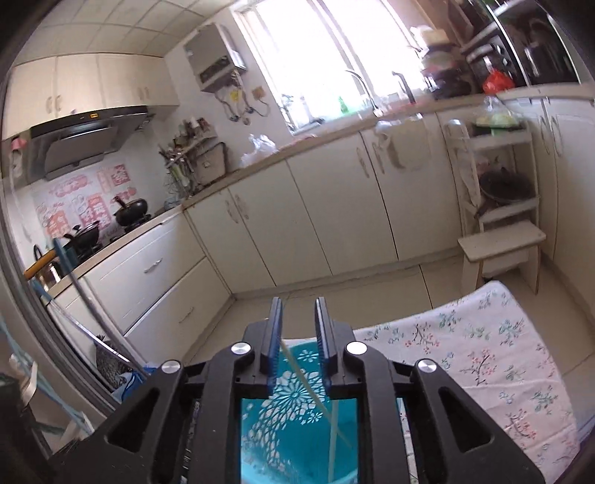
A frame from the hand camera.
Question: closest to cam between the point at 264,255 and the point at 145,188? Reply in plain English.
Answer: Should be the point at 264,255.

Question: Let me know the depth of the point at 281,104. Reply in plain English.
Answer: Around 1.39 meters.

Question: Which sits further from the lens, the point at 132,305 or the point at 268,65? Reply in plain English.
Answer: The point at 268,65, by depth.

